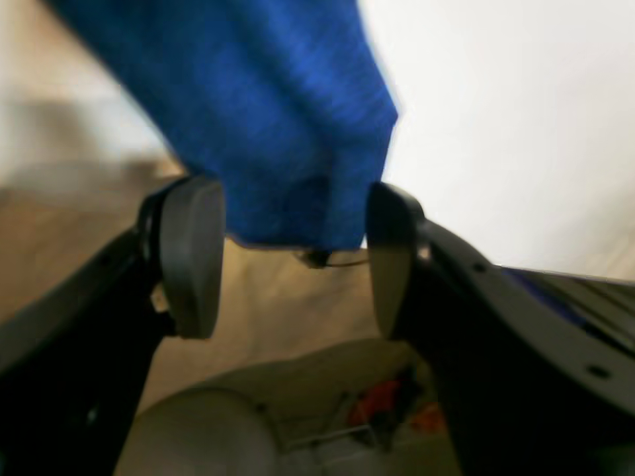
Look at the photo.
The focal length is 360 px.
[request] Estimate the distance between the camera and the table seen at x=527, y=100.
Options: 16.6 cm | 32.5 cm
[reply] 16.6 cm
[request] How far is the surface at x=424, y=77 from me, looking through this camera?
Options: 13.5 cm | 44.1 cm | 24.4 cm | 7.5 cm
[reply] 13.5 cm
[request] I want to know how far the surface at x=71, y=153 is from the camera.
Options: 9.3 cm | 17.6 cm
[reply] 9.3 cm
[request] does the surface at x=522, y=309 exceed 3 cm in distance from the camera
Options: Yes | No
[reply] Yes
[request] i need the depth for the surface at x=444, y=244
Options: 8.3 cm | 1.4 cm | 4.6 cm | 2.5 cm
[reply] 8.3 cm
